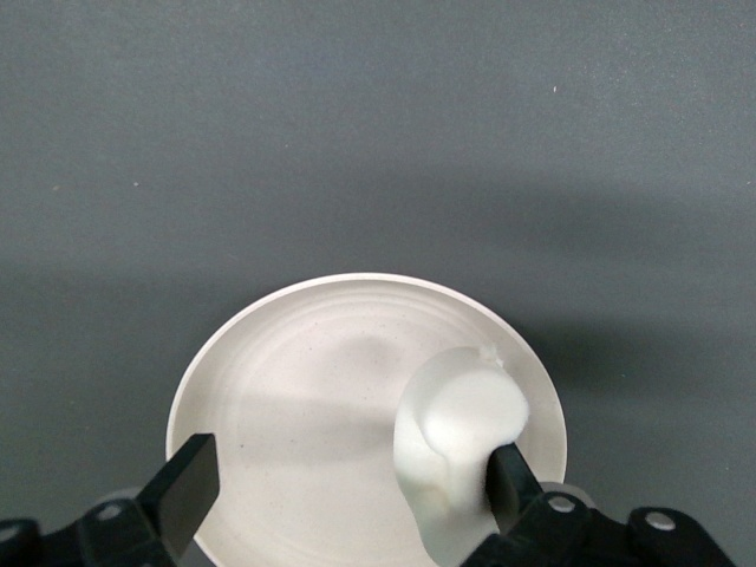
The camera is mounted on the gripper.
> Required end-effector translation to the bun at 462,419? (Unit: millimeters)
35 mm right / 23 mm up / 20 mm back.
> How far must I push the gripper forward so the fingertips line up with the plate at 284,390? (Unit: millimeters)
77 mm.
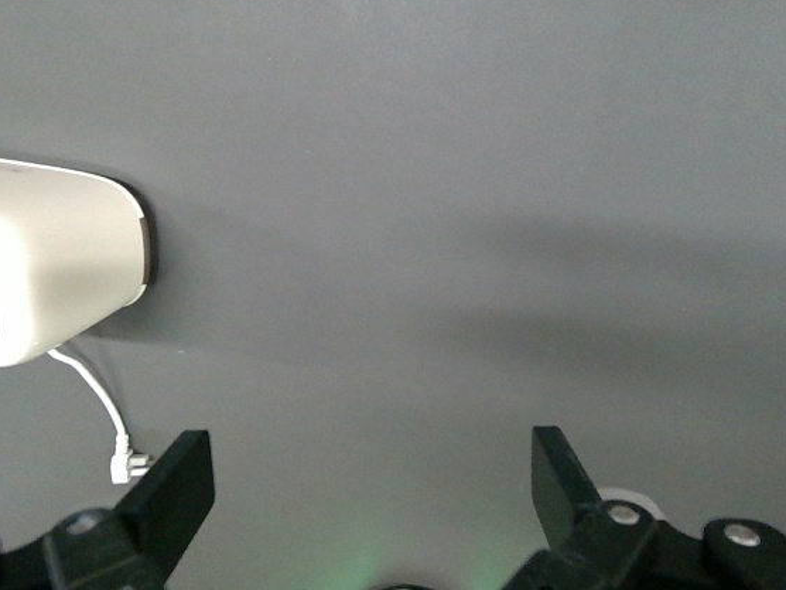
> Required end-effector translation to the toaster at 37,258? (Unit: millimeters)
270 mm left / 39 mm up / 249 mm forward.
